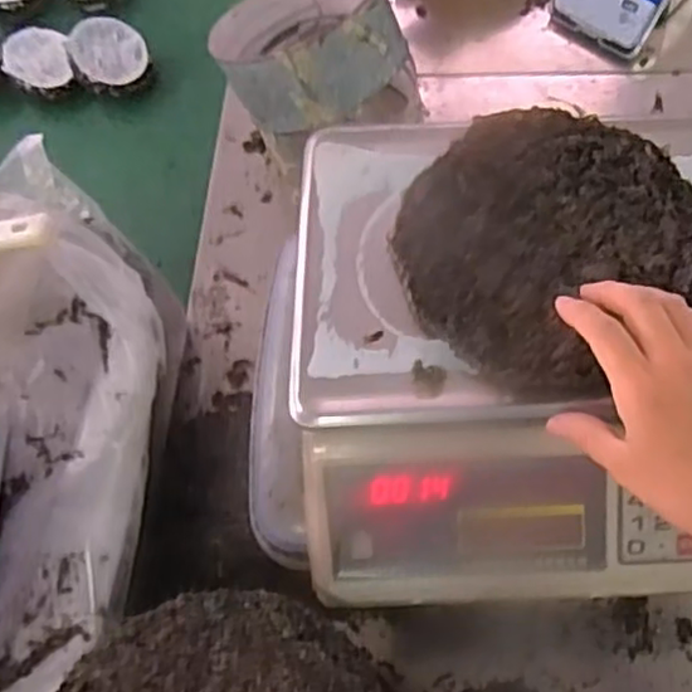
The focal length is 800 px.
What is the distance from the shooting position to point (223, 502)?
791mm

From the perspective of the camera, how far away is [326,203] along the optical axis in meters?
0.573

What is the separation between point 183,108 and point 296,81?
1280 millimetres

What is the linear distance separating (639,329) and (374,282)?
0.643ft

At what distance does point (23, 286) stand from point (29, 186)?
4.07 inches

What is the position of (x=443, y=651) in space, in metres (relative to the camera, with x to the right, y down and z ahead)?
(0.091, 0.276, 0.690)

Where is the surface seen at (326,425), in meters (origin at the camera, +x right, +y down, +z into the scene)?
(-0.007, 0.052, 0.509)

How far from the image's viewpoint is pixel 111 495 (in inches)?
25.64

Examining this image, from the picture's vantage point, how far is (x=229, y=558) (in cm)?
74.4

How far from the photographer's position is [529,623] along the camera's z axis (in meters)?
0.680

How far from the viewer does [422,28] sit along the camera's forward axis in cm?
108.9

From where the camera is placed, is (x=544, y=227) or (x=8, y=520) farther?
(x=8, y=520)

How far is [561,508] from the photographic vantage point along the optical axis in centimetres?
49.9

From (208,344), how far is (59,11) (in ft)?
5.315

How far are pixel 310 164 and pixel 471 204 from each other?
0.435 feet

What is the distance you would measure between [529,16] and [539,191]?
0.644m

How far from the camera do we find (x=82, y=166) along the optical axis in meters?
1.964

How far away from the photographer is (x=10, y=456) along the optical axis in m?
0.669

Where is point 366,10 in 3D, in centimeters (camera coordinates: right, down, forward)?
(3.2, -32.8, 84.4)
